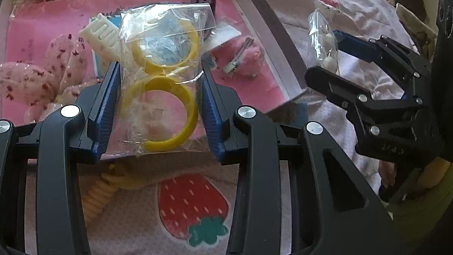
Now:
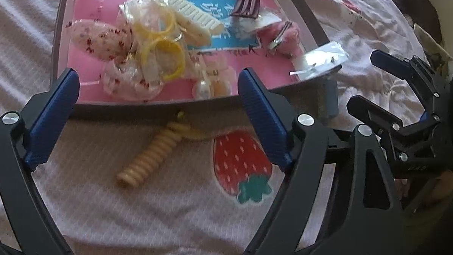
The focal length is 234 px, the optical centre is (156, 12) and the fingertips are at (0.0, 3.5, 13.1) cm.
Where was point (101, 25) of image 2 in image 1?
[24, 66]
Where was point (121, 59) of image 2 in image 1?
[45, 103]
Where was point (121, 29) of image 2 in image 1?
[48, 68]
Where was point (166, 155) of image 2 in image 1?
[104, 205]
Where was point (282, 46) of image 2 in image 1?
[240, 68]
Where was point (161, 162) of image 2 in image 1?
[100, 212]
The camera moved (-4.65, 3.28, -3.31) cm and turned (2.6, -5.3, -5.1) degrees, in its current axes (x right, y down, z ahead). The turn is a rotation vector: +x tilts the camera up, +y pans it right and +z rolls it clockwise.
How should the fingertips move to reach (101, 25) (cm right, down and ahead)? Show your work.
Same point in image 1: (24, 66)
Lens distortion: too large to triangulate
Depth by eye ≈ 19.4 cm
Right of the camera = (x − centre x) × depth / focal length = (101 − 156) × 19.4 / 234 = -4.6 cm
Down from the camera = (y − centre y) × depth / focal length = (25 − 12) × 19.4 / 234 = 1.1 cm
From the fingertips = (right, down, depth) − fingertips = (-4.6, 1.1, 19.4) − (0.0, 3.5, 13.1) = (-4.6, -2.4, 6.3) cm
Between the fingers? no
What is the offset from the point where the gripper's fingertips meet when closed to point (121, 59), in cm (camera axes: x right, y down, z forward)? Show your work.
Same point in image 1: (45, 103)
Lens distortion: too large to triangulate
Depth by eye ≈ 18.7 cm
Right of the camera ≈ -2.9 cm
Down from the camera ≈ 3.9 cm
From the fingertips = (right, down, depth) − fingertips = (-2.9, 3.9, 18.7) − (0.0, 3.5, 13.1) = (-2.9, 0.4, 5.6) cm
Between the fingers? no
